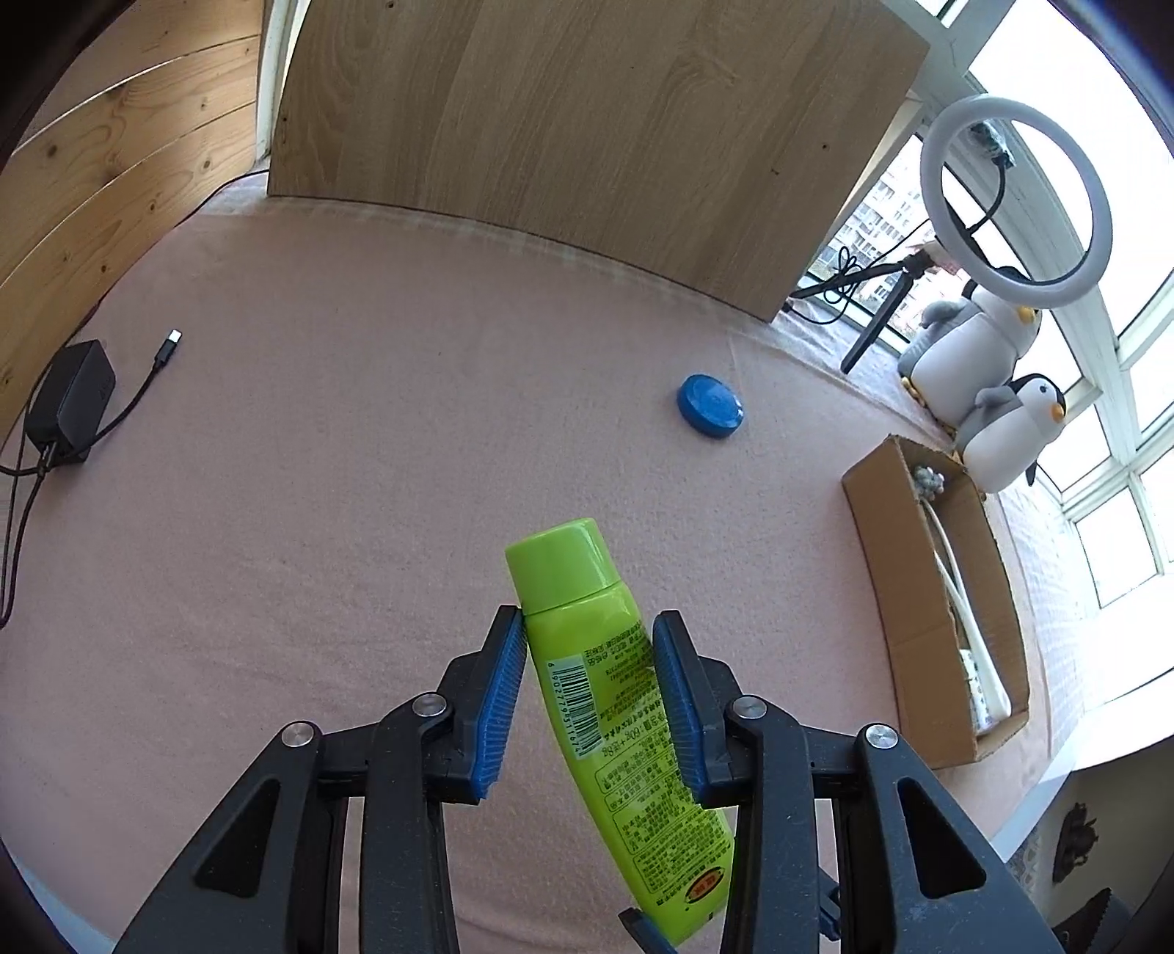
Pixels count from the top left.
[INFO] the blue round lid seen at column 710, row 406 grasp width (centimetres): 4.9
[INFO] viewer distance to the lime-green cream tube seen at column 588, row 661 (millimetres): 108
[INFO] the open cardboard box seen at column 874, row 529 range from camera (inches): 11.8
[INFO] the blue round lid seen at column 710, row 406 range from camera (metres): 0.298
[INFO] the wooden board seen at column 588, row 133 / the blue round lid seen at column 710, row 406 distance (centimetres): 26.0
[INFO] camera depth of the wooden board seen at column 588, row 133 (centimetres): 28.9
